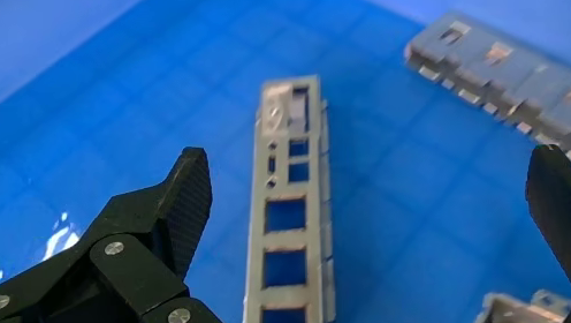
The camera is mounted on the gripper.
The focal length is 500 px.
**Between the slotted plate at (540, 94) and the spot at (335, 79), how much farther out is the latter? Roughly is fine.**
About 45 mm.

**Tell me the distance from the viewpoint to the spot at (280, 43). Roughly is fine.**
About 280 mm.

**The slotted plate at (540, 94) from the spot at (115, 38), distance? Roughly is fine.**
About 239 mm.

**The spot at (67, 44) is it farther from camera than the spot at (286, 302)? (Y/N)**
Y.

